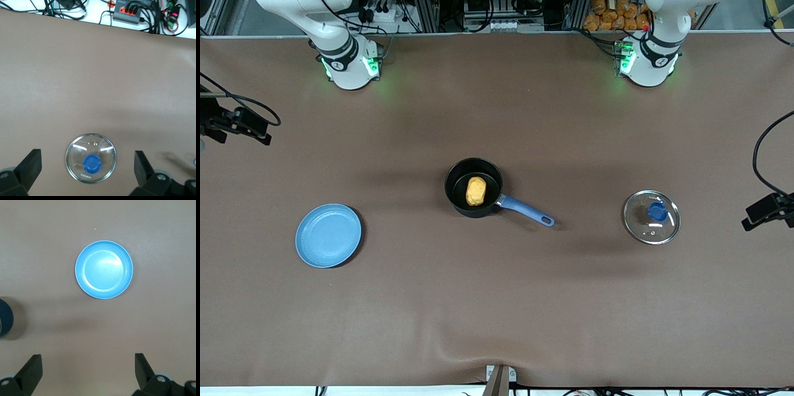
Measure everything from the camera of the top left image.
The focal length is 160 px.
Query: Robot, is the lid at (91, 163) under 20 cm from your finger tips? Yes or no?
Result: No
